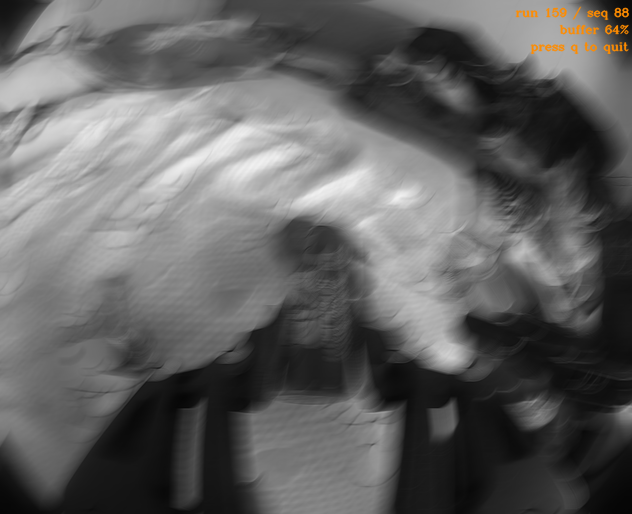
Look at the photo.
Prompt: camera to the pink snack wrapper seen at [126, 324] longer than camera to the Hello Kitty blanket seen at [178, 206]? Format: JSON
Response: {"answer": false}

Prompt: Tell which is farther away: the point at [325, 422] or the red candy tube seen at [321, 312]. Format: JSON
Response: {"answer": "point at [325, 422]"}

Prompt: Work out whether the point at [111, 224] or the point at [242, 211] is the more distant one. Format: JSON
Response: {"answer": "point at [242, 211]"}

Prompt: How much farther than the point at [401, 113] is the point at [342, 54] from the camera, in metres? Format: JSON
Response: {"answer_m": 0.44}

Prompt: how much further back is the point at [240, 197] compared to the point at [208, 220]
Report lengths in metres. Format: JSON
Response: {"answer_m": 0.03}

